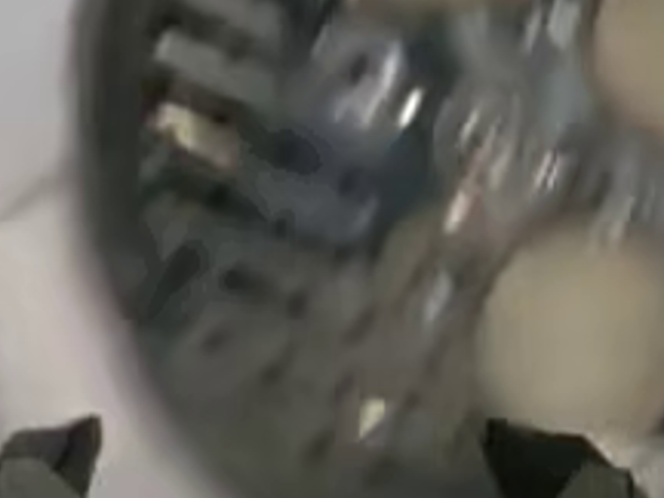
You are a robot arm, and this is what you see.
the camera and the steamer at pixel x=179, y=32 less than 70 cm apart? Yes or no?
yes

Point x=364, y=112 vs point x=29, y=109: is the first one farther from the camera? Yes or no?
no

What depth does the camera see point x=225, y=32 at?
~33.8 cm

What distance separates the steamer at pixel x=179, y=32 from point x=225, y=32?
~1.6 cm

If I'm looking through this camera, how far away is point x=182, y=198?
~34.1 cm

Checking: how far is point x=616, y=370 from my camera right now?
~32.9 cm

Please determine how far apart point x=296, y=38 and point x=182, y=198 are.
~6.7 cm

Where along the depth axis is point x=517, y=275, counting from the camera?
~35.6 cm

